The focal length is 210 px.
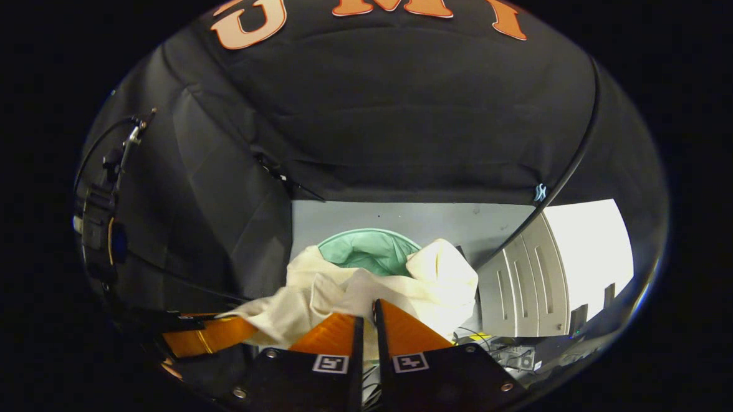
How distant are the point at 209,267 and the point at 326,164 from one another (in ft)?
2.392

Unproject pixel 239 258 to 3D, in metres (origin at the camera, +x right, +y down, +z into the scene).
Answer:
(-0.581, 0.268, 0.745)

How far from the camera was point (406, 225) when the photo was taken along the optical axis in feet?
3.456

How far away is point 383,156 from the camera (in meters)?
0.828

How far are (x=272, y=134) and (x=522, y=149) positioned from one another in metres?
1.107

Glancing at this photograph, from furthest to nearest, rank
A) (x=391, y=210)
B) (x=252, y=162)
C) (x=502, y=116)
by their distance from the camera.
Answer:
1. (x=391, y=210)
2. (x=252, y=162)
3. (x=502, y=116)

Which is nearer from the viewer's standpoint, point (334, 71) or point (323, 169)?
point (334, 71)

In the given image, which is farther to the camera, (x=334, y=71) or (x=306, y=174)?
(x=306, y=174)

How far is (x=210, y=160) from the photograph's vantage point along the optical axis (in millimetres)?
629

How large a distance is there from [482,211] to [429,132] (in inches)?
24.99

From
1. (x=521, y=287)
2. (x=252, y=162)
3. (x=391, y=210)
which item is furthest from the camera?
(x=391, y=210)

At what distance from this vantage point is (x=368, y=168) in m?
0.898

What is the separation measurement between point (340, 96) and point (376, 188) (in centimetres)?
54.6

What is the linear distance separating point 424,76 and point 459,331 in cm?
116.8

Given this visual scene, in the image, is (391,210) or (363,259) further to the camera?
(391,210)

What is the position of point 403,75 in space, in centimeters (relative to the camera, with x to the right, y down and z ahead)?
(12.0, -48.0, 50.4)

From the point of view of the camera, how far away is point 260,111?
64.3 cm

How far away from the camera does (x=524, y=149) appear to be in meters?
0.657

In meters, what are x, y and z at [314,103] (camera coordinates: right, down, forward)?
(-0.189, -0.430, 0.626)

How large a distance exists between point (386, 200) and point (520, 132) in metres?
0.783

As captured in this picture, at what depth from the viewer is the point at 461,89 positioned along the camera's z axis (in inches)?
20.14

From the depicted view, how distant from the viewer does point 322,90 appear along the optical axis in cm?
57.8

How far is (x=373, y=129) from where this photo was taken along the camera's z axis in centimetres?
71.6
